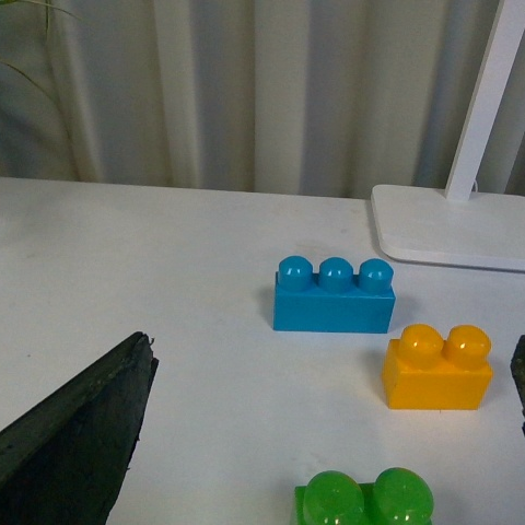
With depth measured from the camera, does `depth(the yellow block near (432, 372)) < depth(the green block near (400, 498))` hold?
No
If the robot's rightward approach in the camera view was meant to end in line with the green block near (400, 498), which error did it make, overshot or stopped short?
Stopped short
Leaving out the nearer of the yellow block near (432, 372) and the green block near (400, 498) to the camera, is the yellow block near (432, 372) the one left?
Yes
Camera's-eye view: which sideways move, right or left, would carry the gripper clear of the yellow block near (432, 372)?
Left
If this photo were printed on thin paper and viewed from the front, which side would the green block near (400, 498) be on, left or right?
Right
